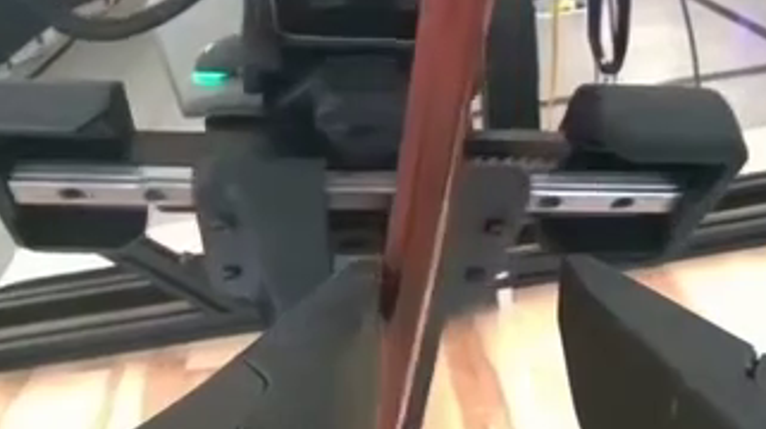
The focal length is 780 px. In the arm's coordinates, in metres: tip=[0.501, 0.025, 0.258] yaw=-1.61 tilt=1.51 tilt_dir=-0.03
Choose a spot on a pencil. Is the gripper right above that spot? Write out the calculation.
Pencil: pixel (454, 29)
Going straight down, the gripper lands: below the picture
Gap right in the picture ≈ -0.001 m
Gap up in the picture ≈ -0.006 m (measured parallel to the ground, though from here the point appears above the landing spot)
Picture right, in the arm's axes = (cos(yaw), sin(yaw)) = (cos(-1.61), sin(-1.61)) = (-0.039, -0.999)
Picture up, in the arm's axes = (-sin(yaw), cos(yaw)) = (0.999, -0.039)
Move = gap right · picture right + gap up · picture up = -0.001 · (-0.039, -0.999) + (-0.006) · (0.999, -0.039) = (-0.006, 0.001) m
New position = tip + move = (0.501, 0.025) + (-0.006, 0.001) = (0.495, 0.026) m
Length of the move = √((-0.006)² + 0.001²) = 0.006 m
Lined up (within 0.02 m)? 0.006 < 0.02, so yes
